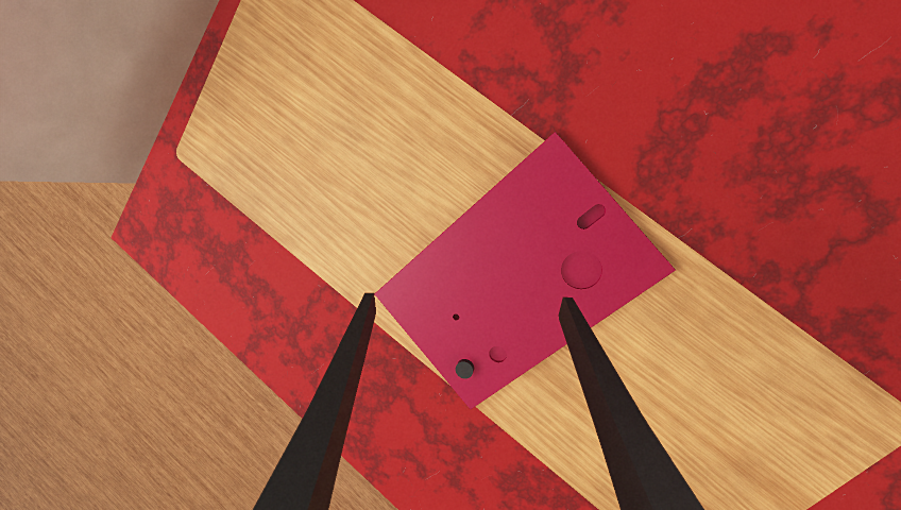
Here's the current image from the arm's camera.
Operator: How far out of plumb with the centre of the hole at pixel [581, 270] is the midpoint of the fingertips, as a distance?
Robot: about 65 millimeters
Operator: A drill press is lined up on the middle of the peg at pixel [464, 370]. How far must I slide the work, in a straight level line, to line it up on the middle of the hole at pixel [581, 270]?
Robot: about 140 millimeters
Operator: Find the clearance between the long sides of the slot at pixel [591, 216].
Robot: about 11 millimeters
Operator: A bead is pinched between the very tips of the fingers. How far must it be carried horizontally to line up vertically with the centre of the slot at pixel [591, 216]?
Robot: about 74 millimeters
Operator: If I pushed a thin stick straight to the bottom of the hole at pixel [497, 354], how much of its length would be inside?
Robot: about 4 millimeters
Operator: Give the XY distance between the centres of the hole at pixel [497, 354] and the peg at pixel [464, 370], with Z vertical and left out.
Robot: about 34 millimeters
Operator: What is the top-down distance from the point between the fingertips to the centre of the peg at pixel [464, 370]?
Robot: about 120 millimeters
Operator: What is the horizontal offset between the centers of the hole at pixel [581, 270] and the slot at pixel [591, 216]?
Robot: about 45 millimeters
